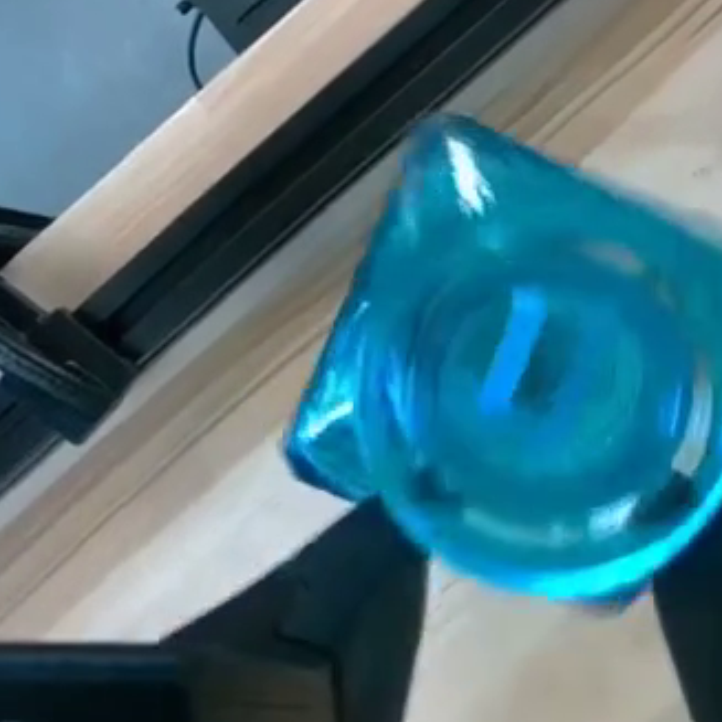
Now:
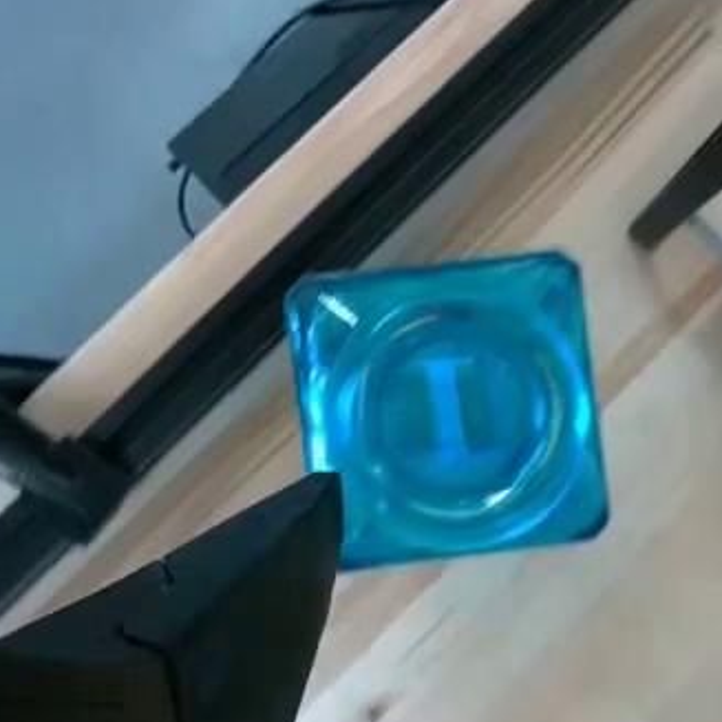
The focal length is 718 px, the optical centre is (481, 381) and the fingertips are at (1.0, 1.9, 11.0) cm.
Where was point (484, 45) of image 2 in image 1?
out of view
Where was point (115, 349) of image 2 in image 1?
[116, 210]
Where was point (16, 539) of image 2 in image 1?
out of view
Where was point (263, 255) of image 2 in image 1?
[298, 104]
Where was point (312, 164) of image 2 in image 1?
[355, 0]
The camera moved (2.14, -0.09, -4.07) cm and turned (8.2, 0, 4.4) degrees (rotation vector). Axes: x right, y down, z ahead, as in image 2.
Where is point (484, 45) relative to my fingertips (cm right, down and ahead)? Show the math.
Match in image 1: out of view, so can't triangulate
Depth ≈ 23.8 cm
Right of the camera = (x − centre x) × depth ÷ focal length = (484 − 481) × 23.8 ÷ 718 = 0.1 cm
Down from the camera = (y − centre y) × depth ÷ focal length = (45 − 381) × 23.8 ÷ 718 = -11.1 cm
Offset = (right, down, depth) − fingertips = (0.1, -11.1, 23.8) − (1.0, 1.9, 11.0) = (-0.9, -13.0, 12.8) cm
If I closed now, would that point be between the fingertips? no
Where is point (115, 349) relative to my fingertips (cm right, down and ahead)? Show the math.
Match in image 1: (116, 210)
Lens distortion: small
Corrected for the turn = (116, 210) rotated by (-8.2, 0, -4.4) degrees = (116, 343)
Shift in y = 343 − 349 = -6 px, too small to triangulate
Depth ≈ 23.5 cm
Right of the camera = (x − centre x) × depth ÷ focal length = (115 − 481) × 23.5 ÷ 718 = -12.0 cm
Down from the camera = (y − centre y) × depth ÷ focal length = (349 − 381) × 23.5 ÷ 718 = -1.0 cm
Offset = (right, down, depth) − fingertips = (-12.0, -1.0, 23.5) − (1.0, 1.9, 11.0) = (-13.0, -2.9, 12.5) cm
If I closed now, would that point be between the fingertips? no
